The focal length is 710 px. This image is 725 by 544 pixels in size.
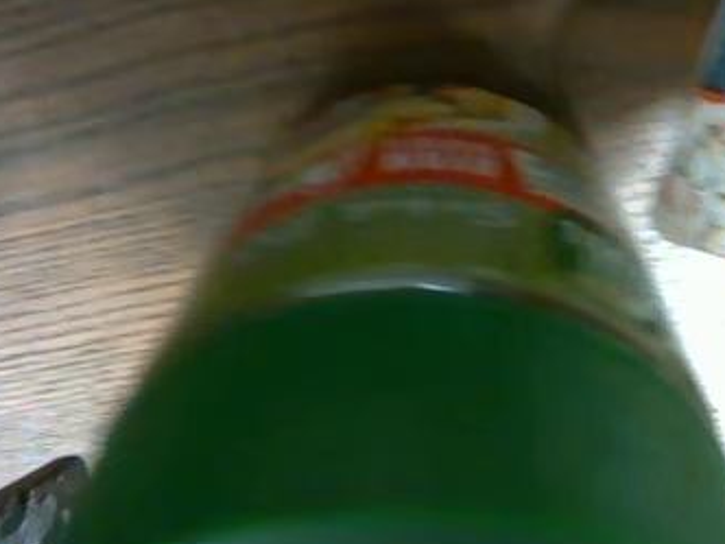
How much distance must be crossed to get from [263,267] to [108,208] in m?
0.073

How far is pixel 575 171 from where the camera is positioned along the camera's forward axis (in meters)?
0.092

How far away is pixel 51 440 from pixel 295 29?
0.107 meters

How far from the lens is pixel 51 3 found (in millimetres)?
115

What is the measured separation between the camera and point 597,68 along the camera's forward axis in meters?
0.108

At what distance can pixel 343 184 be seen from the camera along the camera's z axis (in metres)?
0.078

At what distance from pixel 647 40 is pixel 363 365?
0.080m

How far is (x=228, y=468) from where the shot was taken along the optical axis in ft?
0.162

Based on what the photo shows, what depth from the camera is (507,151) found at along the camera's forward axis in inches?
3.32

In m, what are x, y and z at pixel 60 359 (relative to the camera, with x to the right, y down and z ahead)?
(-0.060, 0.017, 0.153)

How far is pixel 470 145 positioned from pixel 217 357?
0.040m

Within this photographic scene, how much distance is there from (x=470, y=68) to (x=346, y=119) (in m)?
0.024

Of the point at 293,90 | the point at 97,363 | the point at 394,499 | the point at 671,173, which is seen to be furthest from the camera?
the point at 97,363

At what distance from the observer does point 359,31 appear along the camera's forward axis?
110 mm

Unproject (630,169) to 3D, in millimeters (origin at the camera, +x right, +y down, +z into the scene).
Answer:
(46, -18, 116)

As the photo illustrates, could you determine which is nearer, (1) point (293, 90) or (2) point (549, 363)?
(2) point (549, 363)

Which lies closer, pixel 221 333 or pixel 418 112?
pixel 221 333

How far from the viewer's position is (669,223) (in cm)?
9.5

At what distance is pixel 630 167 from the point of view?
0.116 metres

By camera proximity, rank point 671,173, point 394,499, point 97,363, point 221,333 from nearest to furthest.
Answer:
point 394,499
point 221,333
point 671,173
point 97,363

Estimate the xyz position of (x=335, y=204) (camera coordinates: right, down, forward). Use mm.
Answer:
(-3, -7, 75)

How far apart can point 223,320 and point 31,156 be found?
0.264 ft

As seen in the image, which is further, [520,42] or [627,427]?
[520,42]
